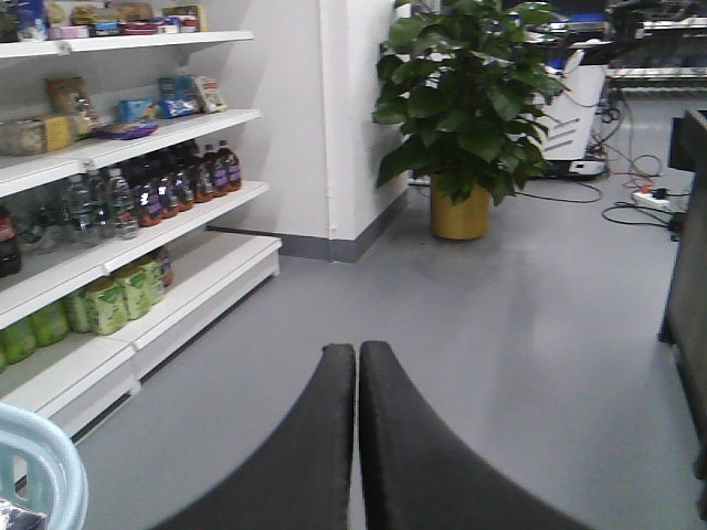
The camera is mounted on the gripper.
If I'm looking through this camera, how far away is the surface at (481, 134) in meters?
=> 2.38
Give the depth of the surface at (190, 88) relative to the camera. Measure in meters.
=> 2.20
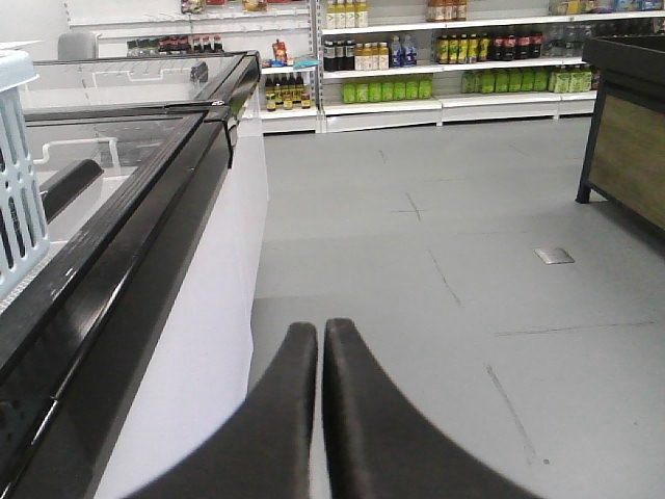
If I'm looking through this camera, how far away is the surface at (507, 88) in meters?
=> 4.12
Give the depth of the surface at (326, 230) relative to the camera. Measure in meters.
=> 2.40
